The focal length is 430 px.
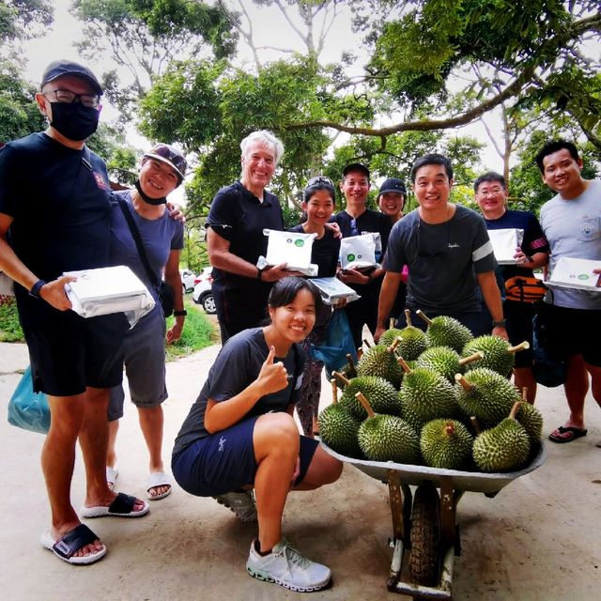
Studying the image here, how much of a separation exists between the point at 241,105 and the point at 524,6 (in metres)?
5.37

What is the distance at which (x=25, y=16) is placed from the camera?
13977 mm

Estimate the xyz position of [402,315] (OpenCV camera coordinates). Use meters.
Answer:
(0.84, 0.12, 3.53)

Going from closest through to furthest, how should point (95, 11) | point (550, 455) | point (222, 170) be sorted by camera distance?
point (550, 455)
point (222, 170)
point (95, 11)

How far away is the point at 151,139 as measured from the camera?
8062 millimetres

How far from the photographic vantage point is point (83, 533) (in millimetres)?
2061

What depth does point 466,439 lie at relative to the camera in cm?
151

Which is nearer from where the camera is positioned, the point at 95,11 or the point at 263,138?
the point at 263,138

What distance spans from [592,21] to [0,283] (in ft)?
18.7

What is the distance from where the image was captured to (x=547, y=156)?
3.13m

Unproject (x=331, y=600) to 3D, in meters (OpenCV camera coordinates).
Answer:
(0.13, 1.25, 1.78)

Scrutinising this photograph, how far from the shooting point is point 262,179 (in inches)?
108

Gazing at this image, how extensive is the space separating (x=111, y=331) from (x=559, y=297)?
3.03 m

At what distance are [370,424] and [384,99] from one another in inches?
351

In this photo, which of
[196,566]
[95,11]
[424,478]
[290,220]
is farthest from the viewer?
[95,11]

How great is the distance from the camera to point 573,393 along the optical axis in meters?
3.32

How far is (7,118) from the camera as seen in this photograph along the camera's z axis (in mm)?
9992

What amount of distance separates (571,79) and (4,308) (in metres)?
8.60

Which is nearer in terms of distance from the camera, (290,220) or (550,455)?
(550,455)

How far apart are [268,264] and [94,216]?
1.02 metres

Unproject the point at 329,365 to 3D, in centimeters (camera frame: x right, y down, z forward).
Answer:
(21, 47, 306)

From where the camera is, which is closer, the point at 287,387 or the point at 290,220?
the point at 287,387

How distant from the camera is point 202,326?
8.97m
